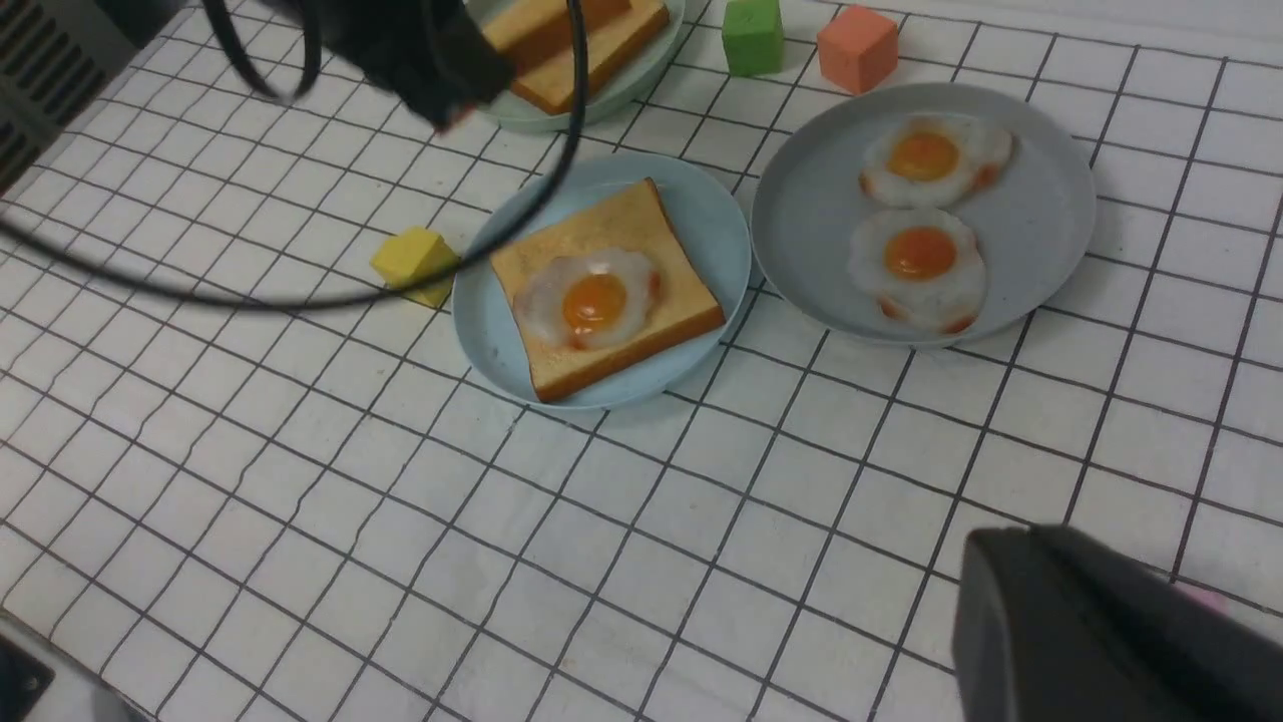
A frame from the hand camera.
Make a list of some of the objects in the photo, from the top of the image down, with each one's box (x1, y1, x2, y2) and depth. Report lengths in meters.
1. bread slice: [510, 0, 670, 114]; 0.640 m
2. light green plate: [466, 0, 686, 132]; 0.654 m
3. red cube: [817, 5, 898, 94]; 0.562 m
4. gray plate: [751, 83, 1096, 346]; 0.506 m
5. fried egg: [859, 115, 1013, 208]; 0.534 m
6. light blue plate: [453, 152, 751, 410]; 0.559 m
7. bread slice: [490, 178, 726, 402]; 0.560 m
8. fried egg: [848, 209, 987, 335]; 0.502 m
9. yellow cube: [371, 227, 458, 308]; 0.571 m
10. fried egg: [513, 248, 661, 349]; 0.528 m

